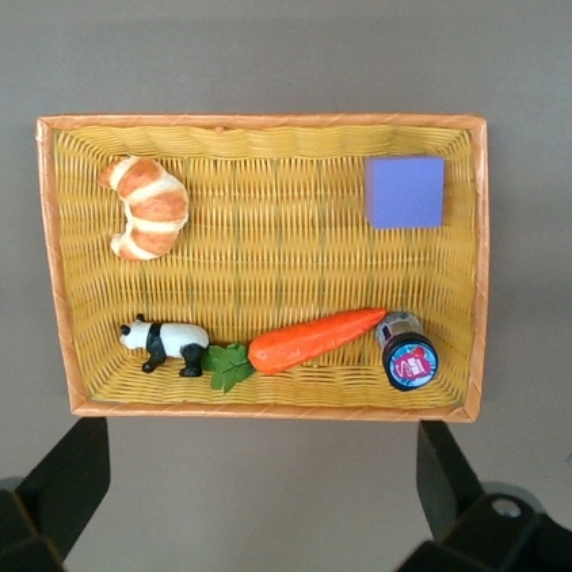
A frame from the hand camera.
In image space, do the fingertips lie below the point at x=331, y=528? No.
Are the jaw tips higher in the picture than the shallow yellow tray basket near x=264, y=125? No.
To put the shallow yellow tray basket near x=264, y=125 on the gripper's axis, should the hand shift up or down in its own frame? Shift up.
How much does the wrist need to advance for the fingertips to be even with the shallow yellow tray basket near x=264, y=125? Still 30.4 cm.
